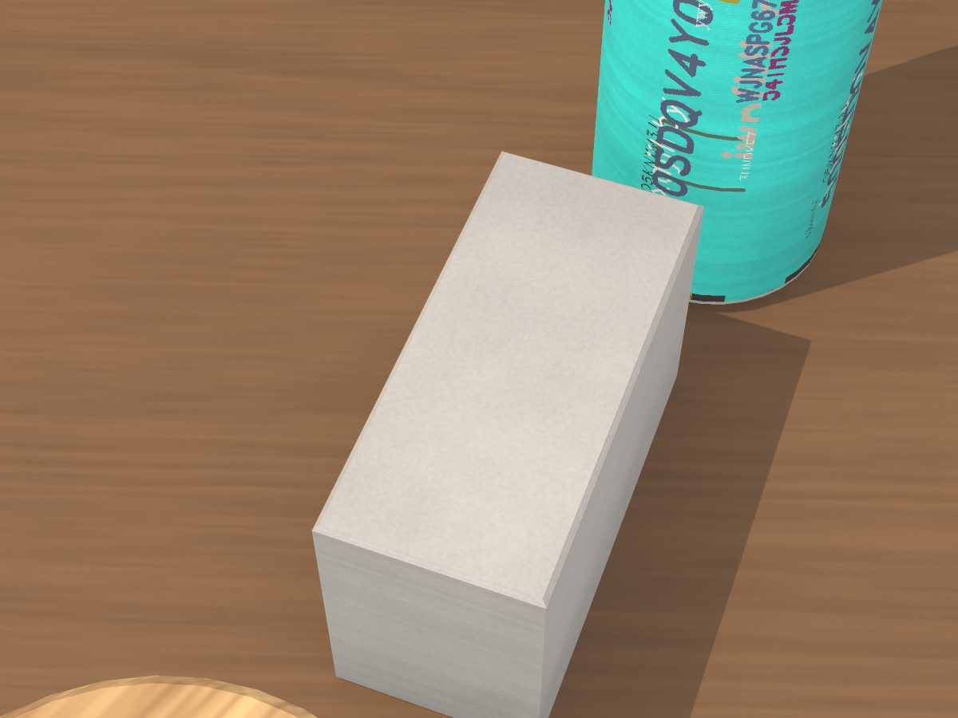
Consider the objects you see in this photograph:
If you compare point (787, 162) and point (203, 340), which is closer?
point (787, 162)

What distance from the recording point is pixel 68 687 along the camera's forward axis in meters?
0.32

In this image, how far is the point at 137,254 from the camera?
378 mm

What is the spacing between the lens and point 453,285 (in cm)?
30.0

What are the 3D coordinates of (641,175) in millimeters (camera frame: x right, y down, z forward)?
(33, -38, 341)

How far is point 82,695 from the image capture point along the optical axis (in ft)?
0.70

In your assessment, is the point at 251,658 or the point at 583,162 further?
the point at 583,162

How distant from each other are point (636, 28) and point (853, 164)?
10.0cm

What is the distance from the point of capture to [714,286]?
359 mm

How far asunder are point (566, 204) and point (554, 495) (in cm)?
6.4

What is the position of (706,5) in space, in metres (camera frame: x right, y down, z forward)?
(0.041, -0.063, 0.297)

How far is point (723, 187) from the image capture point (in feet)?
1.09

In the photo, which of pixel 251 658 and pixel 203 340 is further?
pixel 203 340

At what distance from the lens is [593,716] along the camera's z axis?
312mm

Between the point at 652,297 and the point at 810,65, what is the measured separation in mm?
54

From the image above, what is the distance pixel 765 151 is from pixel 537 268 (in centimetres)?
5.6

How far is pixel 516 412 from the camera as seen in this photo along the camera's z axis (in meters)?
0.28
